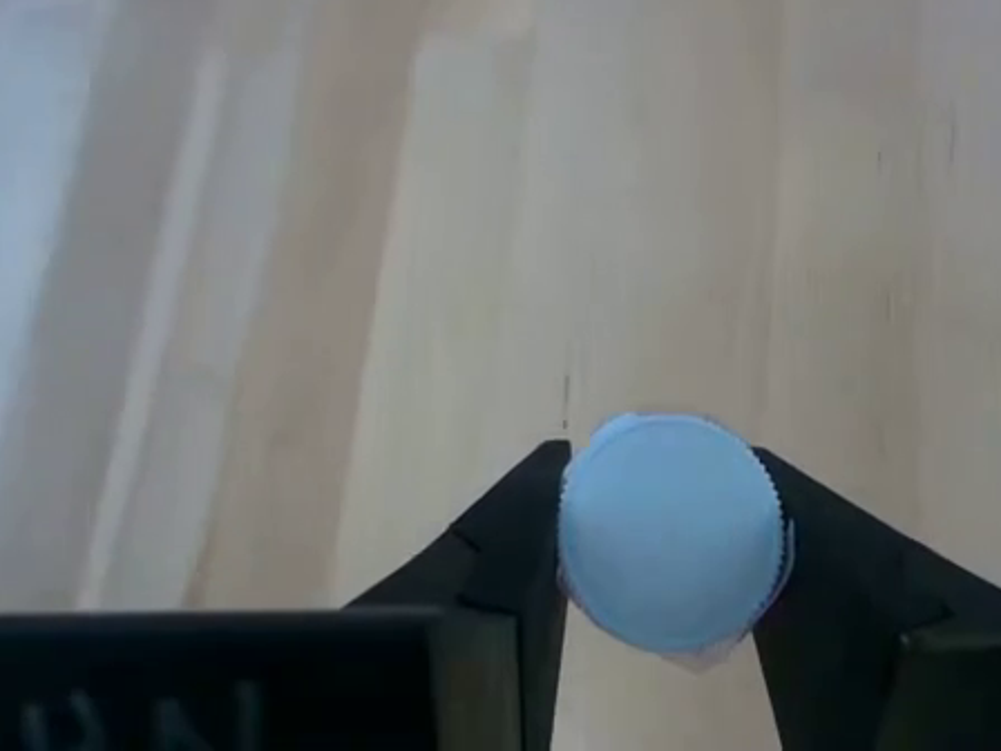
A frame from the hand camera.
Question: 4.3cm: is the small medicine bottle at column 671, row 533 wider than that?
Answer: No.

